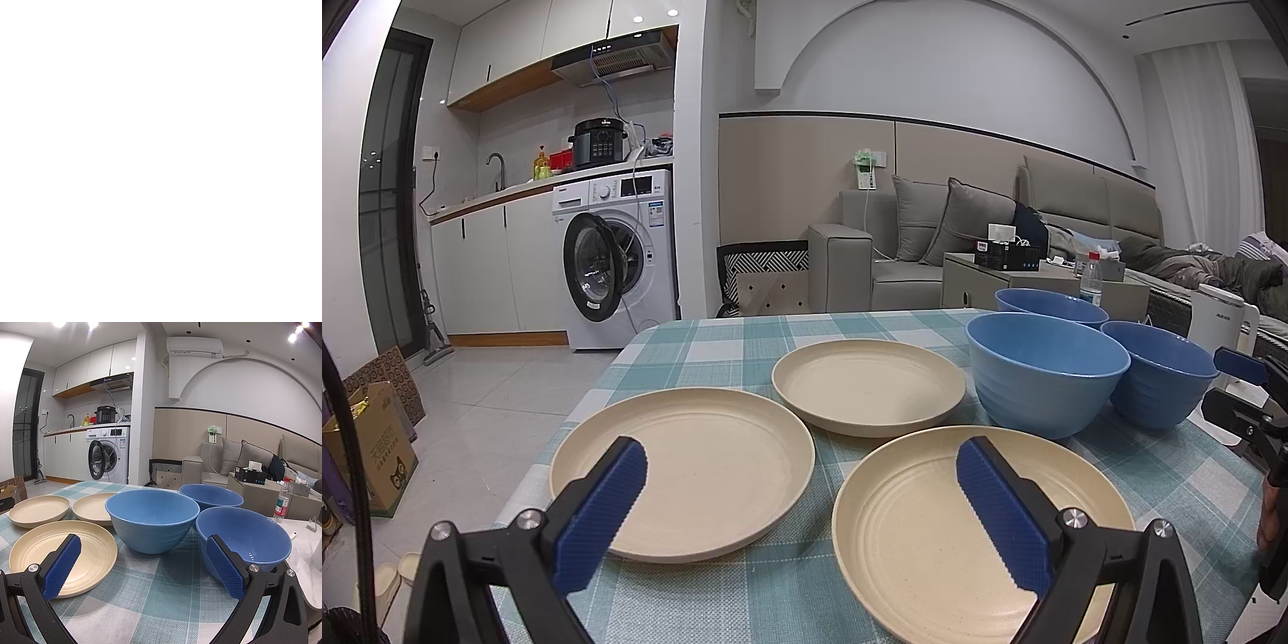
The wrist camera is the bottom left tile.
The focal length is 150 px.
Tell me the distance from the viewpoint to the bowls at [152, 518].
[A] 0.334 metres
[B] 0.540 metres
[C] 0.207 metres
A
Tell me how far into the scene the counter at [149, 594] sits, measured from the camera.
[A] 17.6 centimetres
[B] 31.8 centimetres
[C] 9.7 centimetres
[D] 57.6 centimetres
A
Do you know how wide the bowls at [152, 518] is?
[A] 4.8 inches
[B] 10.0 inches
A
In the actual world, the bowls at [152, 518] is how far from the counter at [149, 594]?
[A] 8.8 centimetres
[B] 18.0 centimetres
B
